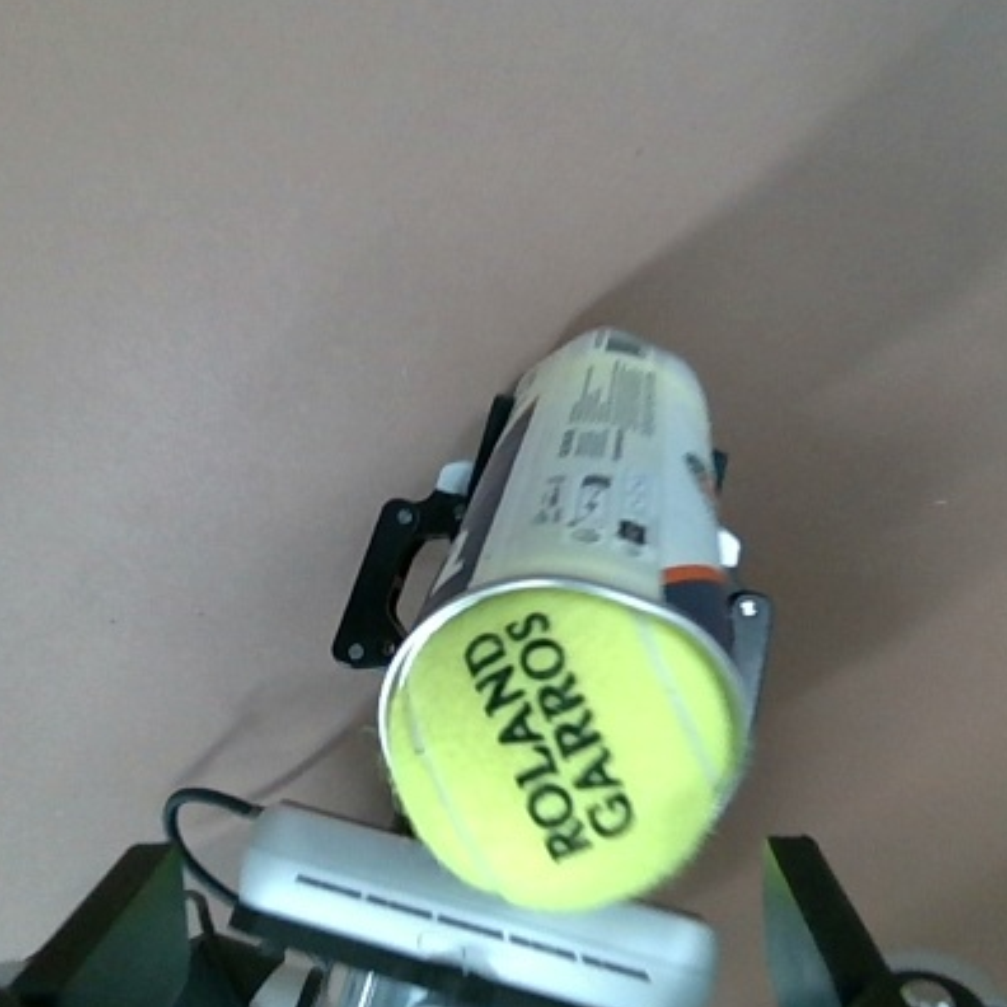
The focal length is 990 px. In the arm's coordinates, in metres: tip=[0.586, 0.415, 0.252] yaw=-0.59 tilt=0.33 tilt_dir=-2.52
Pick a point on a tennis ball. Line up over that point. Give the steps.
Tennis ball: pixel (565, 733)
Where the gripper would land: (499, 743)
Error right in the image ≈ 0.013 m
Error up in the image ≈ 0.003 m
Image right, in the arm's axes = (cos(yaw), sin(yaw)) = (cos(-0.59), sin(-0.59)) = (0.831, -0.556)
Image up, in the arm's axes = (-sin(yaw), cos(yaw)) = (0.556, 0.831)
Move = error right × image right + error up × image up = 0.013 × (0.831, -0.556) + 0.003 × (0.556, 0.831) = (0.012, -0.005) m
Goal = tip + move = (0.586, 0.415) + (0.012, -0.005) = (0.598, 0.410) m
Distance to move = √(0.012² + (-0.005)²) = 0.013 m
Lined up before the move (within 0.02 m)? 0.013 < 0.02, so yes
